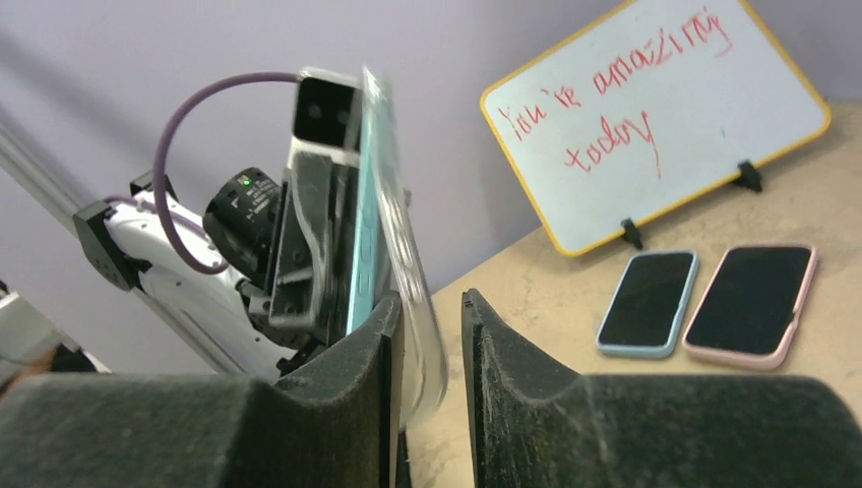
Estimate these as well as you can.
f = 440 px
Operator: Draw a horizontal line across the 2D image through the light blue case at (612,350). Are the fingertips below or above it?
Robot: above
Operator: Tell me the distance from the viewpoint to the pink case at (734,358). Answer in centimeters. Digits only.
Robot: 36.0
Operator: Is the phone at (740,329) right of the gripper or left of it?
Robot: right
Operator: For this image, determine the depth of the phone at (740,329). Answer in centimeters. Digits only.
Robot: 37.7
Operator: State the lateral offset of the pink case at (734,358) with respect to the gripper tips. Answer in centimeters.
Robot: right 24.5
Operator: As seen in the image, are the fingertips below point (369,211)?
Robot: yes
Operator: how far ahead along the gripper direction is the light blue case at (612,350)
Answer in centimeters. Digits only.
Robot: 11.7
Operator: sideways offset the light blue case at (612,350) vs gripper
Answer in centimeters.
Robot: right 17.5
